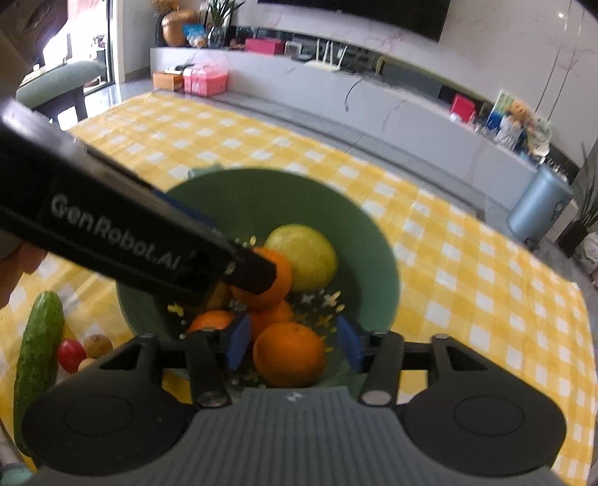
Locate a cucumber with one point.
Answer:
(37, 355)

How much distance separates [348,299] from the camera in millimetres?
238

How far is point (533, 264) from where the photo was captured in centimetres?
35.3

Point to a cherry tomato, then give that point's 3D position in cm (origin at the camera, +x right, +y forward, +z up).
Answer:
(71, 353), at (-17.8, 15.9, -8.1)

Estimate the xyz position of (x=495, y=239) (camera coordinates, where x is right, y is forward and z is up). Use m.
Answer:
(0.329, 0.373, 0.020)

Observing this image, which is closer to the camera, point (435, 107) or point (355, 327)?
point (355, 327)

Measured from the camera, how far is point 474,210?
1.190 meters

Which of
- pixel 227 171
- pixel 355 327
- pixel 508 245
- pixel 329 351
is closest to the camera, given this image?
pixel 355 327

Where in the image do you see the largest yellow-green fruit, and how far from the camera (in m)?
[305,258], 0.218 m

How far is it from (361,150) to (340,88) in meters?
0.408

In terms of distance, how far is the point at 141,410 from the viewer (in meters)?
0.046

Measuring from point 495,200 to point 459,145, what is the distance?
381 mm

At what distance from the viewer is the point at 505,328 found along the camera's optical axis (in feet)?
0.855

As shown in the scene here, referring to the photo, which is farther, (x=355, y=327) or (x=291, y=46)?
(x=291, y=46)

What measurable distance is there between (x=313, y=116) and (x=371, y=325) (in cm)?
163.8

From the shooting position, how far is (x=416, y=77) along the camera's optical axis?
1362 millimetres

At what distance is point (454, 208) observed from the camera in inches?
15.97

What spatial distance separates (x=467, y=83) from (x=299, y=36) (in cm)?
112.9

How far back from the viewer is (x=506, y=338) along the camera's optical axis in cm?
25.1

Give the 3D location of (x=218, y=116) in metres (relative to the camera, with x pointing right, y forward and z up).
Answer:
(-0.150, 0.495, 0.268)

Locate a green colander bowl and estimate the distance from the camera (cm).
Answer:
(284, 194), 25.3 cm
